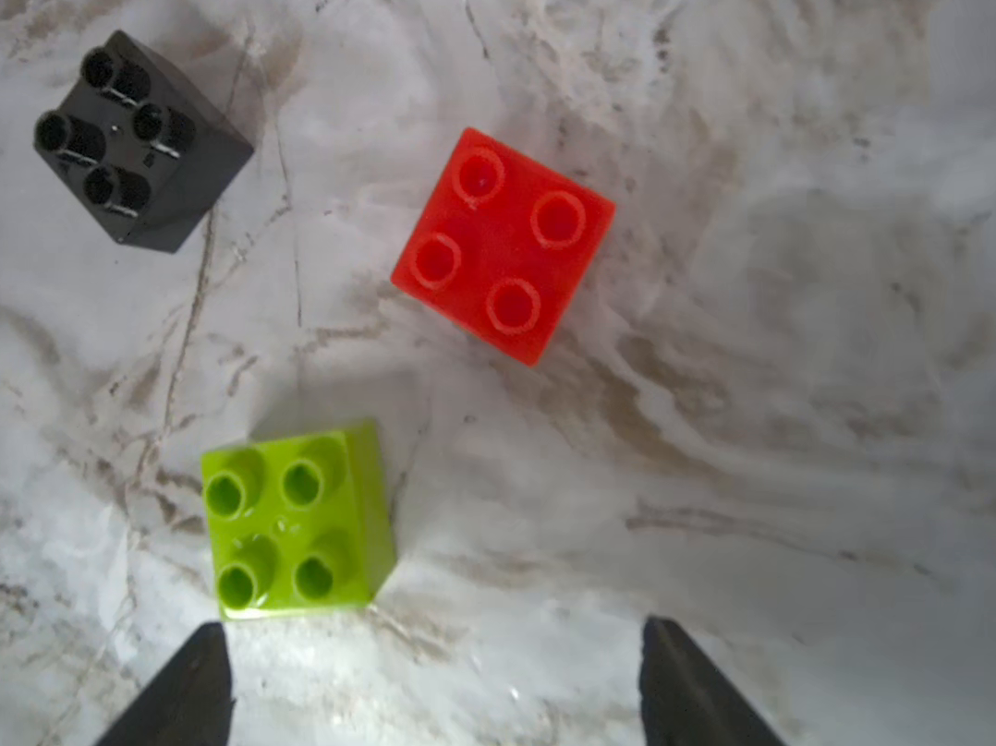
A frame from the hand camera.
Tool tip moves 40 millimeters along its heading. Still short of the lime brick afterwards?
Nope.
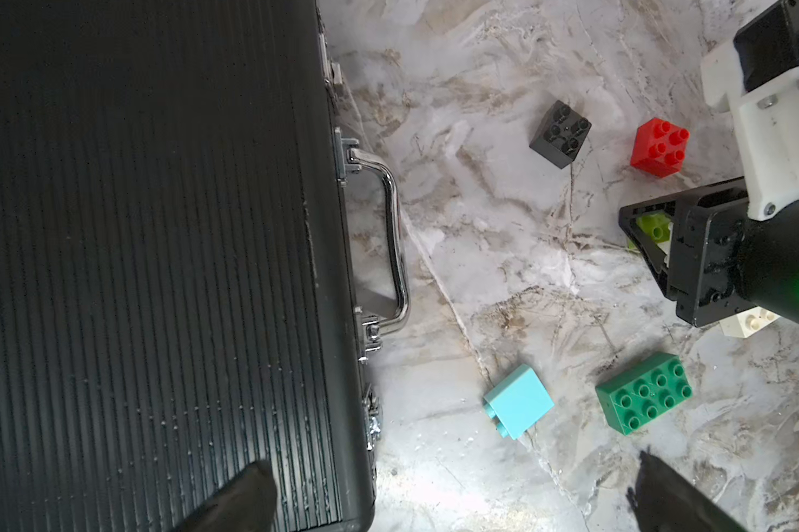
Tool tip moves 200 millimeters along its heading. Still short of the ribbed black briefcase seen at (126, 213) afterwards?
Nope.
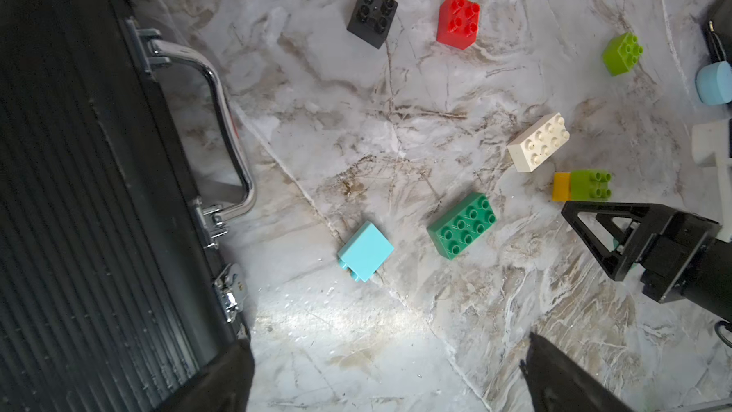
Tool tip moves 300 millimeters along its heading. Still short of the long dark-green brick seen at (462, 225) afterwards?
Nope.
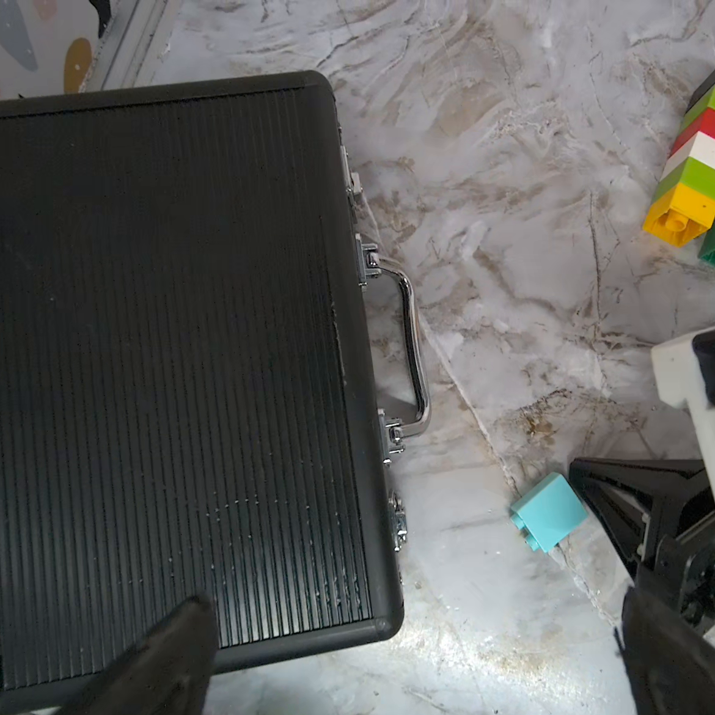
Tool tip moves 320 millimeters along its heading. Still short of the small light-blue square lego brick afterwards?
Nope.
